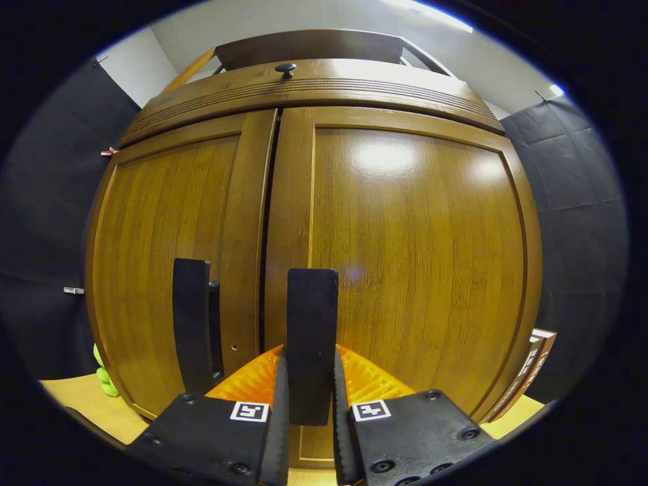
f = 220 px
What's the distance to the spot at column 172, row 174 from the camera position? 17.6 centimeters
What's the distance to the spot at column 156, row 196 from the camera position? 17.3 centimeters
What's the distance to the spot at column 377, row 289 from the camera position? 15.3 centimeters
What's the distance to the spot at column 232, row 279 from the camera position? 16.0 centimeters
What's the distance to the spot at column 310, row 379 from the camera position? 10.4 centimeters
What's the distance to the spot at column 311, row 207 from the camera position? 16.4 centimeters
